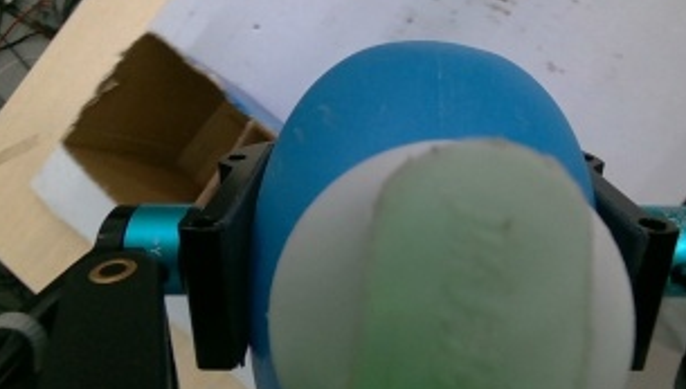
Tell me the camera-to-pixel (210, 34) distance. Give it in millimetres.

roughly 479 millimetres

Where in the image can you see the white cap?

(471, 279)

